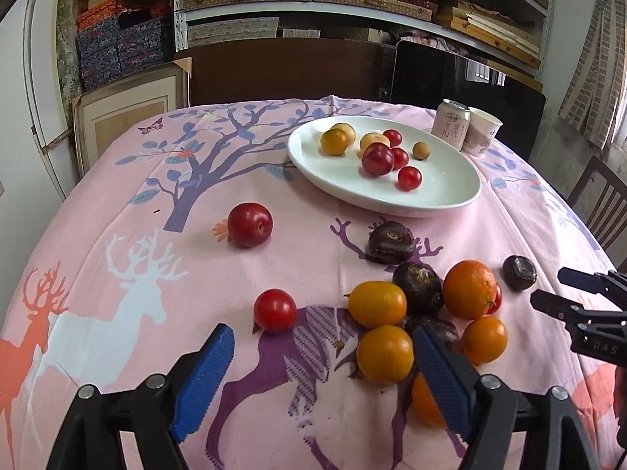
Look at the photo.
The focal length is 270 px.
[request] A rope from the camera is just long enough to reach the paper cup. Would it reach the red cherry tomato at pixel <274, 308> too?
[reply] yes
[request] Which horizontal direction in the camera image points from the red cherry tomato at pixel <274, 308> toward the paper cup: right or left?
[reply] right
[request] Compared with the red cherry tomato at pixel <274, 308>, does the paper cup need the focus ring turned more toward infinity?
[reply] yes
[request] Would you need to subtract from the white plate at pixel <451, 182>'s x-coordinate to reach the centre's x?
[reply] yes
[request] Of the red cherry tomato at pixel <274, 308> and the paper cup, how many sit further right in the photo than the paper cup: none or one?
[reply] none
